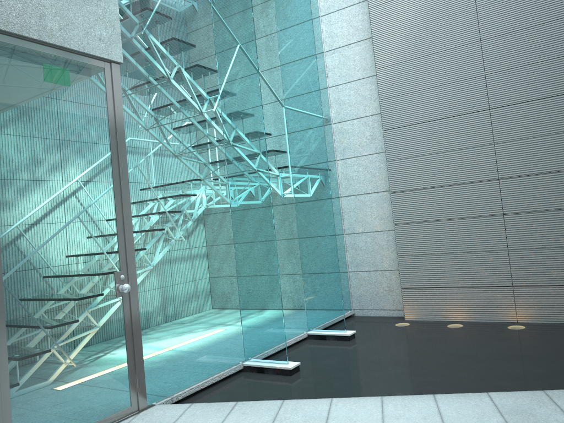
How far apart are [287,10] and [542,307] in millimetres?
3431

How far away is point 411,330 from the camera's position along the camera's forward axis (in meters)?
4.30

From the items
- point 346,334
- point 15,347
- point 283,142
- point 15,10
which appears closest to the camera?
point 15,347

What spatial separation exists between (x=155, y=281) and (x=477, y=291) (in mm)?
2888

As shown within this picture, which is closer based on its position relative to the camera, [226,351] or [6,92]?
[6,92]

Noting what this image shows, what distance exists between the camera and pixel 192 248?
330 centimetres

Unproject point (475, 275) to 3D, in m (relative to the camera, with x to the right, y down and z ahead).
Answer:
(1.73, 0.72, 4.36)

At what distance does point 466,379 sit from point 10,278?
2563mm

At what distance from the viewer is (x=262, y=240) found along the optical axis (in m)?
3.54

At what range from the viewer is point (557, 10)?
4.02m

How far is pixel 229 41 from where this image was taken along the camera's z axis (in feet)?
12.1

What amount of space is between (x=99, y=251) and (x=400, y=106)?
3191mm

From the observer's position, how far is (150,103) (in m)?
3.14

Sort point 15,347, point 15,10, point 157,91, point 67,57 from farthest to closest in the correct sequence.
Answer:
point 157,91
point 67,57
point 15,10
point 15,347

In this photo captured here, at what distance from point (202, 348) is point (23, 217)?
148cm

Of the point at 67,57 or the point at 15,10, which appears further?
the point at 67,57

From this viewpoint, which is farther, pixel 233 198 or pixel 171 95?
pixel 233 198

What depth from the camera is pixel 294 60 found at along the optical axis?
14.7 ft

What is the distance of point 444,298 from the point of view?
4509 mm

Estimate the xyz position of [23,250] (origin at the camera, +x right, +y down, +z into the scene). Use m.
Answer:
(-1.24, 0.27, 2.35)

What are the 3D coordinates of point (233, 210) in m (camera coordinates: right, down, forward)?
(-0.37, 0.12, 3.68)

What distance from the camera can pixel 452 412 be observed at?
2329mm

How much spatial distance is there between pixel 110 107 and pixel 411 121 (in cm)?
290
